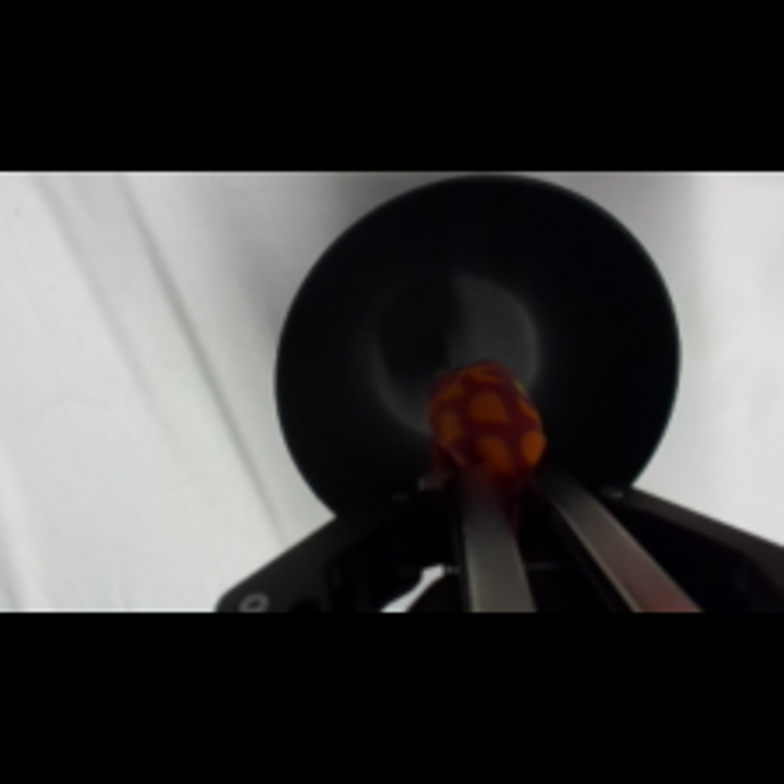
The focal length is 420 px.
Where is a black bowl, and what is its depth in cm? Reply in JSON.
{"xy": [533, 278], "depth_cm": 22.1}
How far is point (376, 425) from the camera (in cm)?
24.6
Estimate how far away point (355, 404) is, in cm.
23.9
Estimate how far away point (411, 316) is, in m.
0.236
